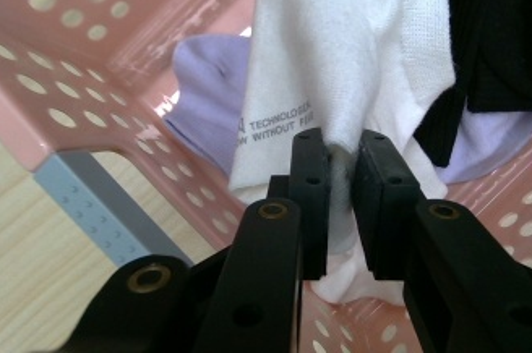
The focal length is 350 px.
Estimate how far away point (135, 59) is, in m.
0.18
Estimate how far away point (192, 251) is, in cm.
18.6
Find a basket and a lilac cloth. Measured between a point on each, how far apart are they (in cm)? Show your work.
Basket: at (78, 26), depth ≈ 15.0 cm
Lilac cloth: at (210, 55), depth ≈ 17.0 cm
Difference across the image ≈ 5.1 cm
Depth difference = 17.0 − 15.0 = 2.0 cm
Straight-line distance = √(difference across the image² + depth difference²) = √(5.1² + 2.0²) = 5.5 cm
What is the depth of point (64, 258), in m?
0.19
